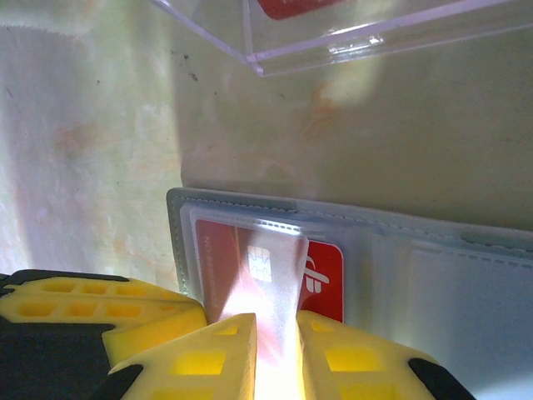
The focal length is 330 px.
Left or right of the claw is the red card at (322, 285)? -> right
